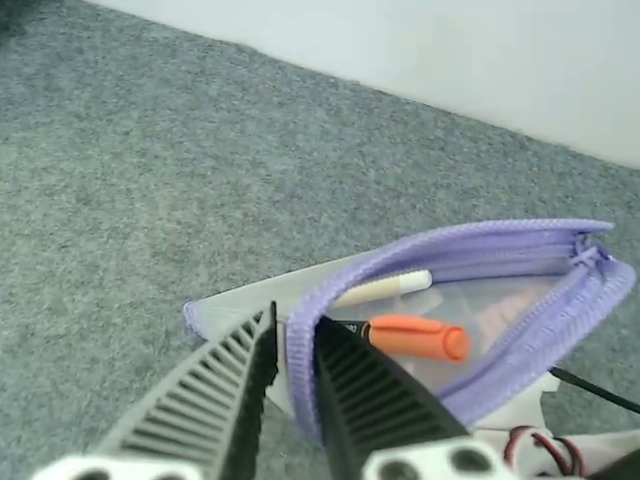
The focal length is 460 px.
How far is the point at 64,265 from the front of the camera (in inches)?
11.73

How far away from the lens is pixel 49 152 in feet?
1.09

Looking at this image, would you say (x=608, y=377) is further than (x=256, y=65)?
No

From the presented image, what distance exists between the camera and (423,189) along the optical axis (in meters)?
0.39

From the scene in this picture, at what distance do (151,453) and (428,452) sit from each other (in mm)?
45

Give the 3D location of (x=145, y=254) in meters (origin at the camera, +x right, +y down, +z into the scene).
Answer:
(-0.119, 0.010, 0.313)

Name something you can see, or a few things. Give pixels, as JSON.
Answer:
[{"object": "cream pen", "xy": [385, 289]}, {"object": "orange marker", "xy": [415, 336]}]

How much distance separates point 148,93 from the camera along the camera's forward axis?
1.234ft

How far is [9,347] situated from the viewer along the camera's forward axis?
10.58 inches

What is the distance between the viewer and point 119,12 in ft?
1.34

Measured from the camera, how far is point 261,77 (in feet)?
1.35

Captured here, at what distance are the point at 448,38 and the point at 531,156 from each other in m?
0.14

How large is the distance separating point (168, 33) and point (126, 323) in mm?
265

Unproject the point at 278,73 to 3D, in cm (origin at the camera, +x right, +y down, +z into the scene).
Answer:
(-3.8, -15.1, 41.8)

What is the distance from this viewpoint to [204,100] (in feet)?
1.26

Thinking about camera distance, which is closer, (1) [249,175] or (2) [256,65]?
(1) [249,175]

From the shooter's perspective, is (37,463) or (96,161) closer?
(37,463)

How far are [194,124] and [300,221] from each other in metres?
0.12
